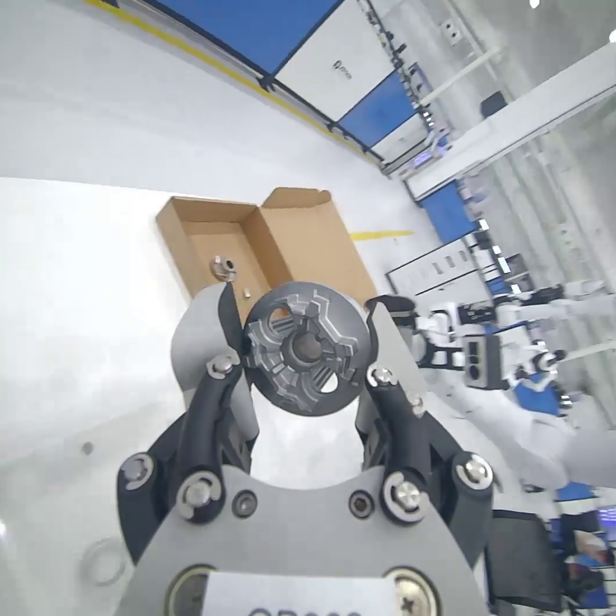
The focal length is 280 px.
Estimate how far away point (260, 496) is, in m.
0.064
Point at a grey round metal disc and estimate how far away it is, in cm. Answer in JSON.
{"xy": [309, 358], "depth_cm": 11.9}
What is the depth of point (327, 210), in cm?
79.2
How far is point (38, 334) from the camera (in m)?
0.312
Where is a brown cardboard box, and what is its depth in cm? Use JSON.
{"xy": [295, 236], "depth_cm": 66.8}
